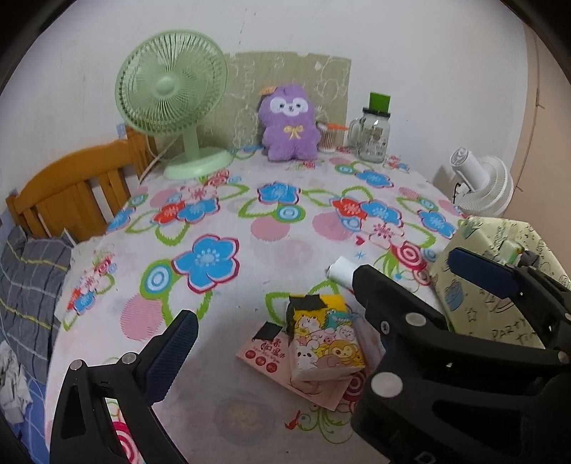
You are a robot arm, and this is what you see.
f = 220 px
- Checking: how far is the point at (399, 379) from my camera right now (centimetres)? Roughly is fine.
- It's about 4cm away.
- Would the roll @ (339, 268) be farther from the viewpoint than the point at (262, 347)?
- yes
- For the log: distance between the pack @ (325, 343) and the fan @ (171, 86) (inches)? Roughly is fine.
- The distance is about 16in.
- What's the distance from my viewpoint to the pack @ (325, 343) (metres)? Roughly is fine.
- 0.15m.
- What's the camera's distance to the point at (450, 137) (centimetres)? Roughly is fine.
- It's roughly 60cm from the lens.
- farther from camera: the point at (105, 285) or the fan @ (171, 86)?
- The fan @ (171, 86) is farther.
